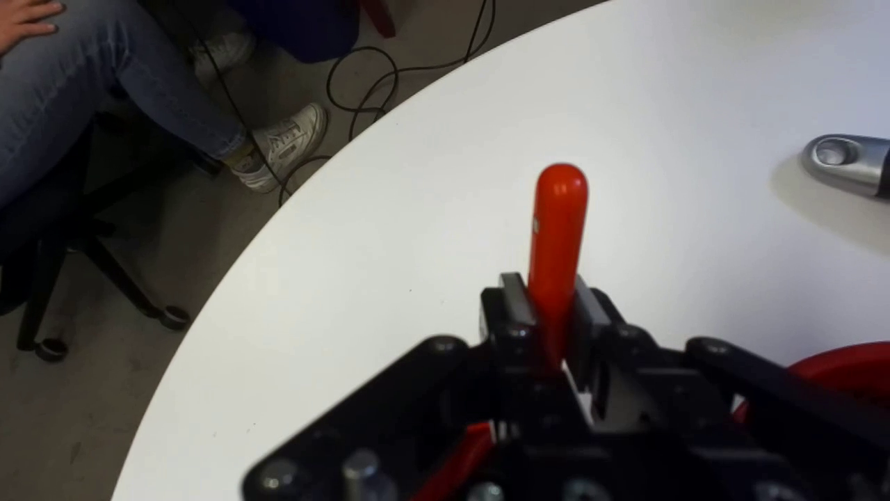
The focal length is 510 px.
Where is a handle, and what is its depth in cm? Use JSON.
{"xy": [561, 223], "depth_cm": 13.7}
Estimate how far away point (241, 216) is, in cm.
132.4
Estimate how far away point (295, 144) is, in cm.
124.0
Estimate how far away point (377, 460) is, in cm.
8.8
